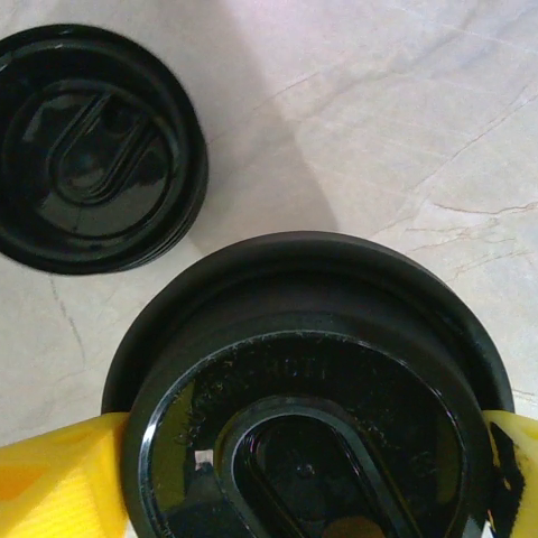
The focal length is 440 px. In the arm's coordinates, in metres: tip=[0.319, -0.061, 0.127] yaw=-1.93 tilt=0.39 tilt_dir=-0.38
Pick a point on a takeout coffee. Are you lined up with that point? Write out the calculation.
Takeout coffee: at (304, 437)
Where the gripper would land: (305, 436)
Offset right in the image ≈ -0.001 m
Offset up in the image ≈ 0.003 m
Image right, in the arm's axes = (cos(yaw), sin(yaw)) = (cos(-1.93), sin(-1.93)) = (-0.352, -0.936)
Image up, in the arm's axes = (-sin(yaw), cos(yaw)) = (0.936, -0.352)
Move = offset right · image right + offset up · image up = -0.001 · (-0.352, -0.936) + 0.003 · (0.936, -0.352) = (0.003, 0.000) m
New position = tip + move = (0.319, -0.061) + (0.003, 0.000) = (0.322, -0.061) m
Distance to move = √(0.003² + 0.000²) = 0.003 m
Lined up (within 0.02 m)? 0.003 < 0.02, so yes
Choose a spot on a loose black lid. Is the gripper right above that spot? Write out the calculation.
Loose black lid: at (74, 146)
Where the gripper would land: (305, 436)
Offset right in the image ≈ -0.090 m
Offset up in the image ≈ 0.080 m
Image right, in the arm's axes = (cos(yaw), sin(yaw)) = (cos(-1.93), sin(-1.93)) = (-0.352, -0.936)
Image up, in the arm's axes = (-sin(yaw), cos(yaw)) = (0.936, -0.352)
Move = offset right · image right + offset up · image up = -0.090 · (-0.352, -0.936) + 0.080 · (0.936, -0.352) = (0.107, 0.056) m
New position = tip + move = (0.319, -0.061) + (0.107, 0.056) = (0.426, -0.005) m
Distance to move = √(0.107² + 0.056²) = 0.121 m
Lined up (within 0.02 m)? 0.121 ≥ 0.02, so no
